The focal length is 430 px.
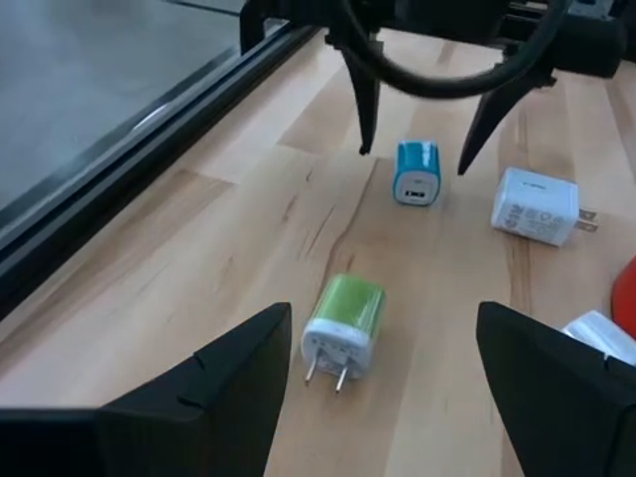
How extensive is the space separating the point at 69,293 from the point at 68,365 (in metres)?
0.04

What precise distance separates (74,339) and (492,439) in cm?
18.5

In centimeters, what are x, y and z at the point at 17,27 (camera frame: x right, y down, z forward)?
(-163.0, -115.3, 245.9)

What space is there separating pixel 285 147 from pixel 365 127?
6.7 cm

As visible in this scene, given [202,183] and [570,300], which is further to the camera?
[202,183]

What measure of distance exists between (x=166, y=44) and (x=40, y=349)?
257.1 cm

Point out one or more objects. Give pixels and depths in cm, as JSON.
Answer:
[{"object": "green plug", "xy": [346, 322], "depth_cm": 17.3}]

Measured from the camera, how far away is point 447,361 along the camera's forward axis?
194 millimetres

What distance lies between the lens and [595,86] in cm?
41.9

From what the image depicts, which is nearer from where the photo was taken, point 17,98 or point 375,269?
point 375,269

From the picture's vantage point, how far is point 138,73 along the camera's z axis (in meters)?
2.16

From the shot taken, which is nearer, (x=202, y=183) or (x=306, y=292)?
(x=306, y=292)

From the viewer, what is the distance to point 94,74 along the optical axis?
2126mm

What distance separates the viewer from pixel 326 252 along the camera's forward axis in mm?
241

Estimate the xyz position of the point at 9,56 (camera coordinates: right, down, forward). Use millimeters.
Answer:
(-1512, -898, 2224)

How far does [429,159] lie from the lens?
258 millimetres

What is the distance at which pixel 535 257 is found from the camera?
0.798 ft

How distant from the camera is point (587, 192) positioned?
290mm
